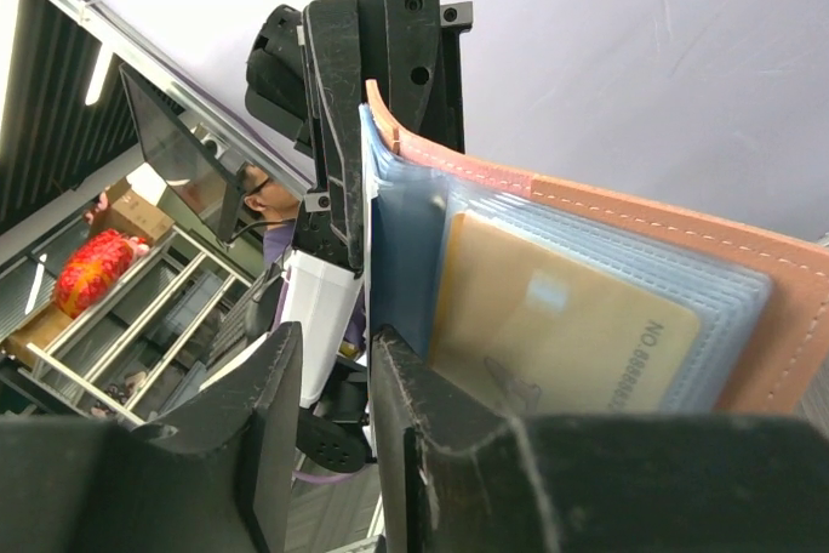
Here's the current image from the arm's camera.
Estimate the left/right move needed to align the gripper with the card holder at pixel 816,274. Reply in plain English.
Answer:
Lining my fingers up with the card holder at pixel 816,274 takes a sideways move of 3.4 in right.
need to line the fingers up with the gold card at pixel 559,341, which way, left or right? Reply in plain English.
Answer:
To reach the gold card at pixel 559,341, the hand has to go right.
